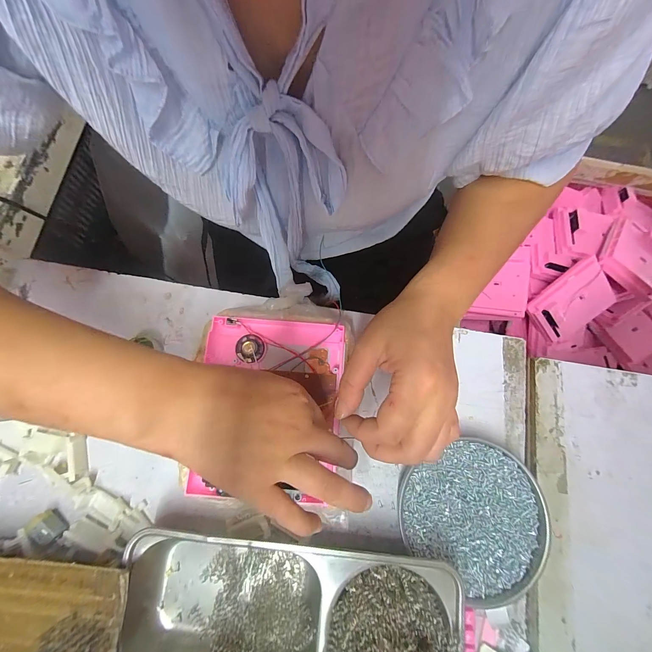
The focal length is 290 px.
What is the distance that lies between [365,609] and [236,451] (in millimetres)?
185

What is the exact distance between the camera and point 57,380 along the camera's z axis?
6.07 inches

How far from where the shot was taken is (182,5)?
5.68 inches

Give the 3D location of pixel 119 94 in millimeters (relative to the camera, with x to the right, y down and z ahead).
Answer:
(-127, -142, 177)

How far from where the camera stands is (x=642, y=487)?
0.942 ft

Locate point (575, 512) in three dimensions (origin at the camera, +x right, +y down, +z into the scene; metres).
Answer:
(0.242, 0.181, 0.280)

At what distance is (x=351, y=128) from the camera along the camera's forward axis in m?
0.198

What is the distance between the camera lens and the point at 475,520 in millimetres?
276

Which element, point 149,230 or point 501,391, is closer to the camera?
point 501,391

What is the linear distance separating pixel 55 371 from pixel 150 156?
161 mm

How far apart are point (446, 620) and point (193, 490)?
23.4cm

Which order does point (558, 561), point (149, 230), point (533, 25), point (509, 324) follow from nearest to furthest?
point (533, 25) < point (558, 561) < point (509, 324) < point (149, 230)

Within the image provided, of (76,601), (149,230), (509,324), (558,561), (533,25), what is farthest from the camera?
(149,230)

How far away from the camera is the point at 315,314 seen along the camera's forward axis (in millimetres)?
305

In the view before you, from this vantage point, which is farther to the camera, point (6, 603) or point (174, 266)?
point (174, 266)

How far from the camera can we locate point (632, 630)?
0.263 metres

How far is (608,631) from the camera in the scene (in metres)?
0.260

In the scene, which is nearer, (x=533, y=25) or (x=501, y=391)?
(x=533, y=25)

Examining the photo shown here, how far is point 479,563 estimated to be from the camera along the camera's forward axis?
0.871 ft

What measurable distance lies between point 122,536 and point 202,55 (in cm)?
39.2

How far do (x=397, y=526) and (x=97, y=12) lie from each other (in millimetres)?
417

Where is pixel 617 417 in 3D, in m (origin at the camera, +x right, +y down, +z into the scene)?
(0.305, 0.096, 0.303)

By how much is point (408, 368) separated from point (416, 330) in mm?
29
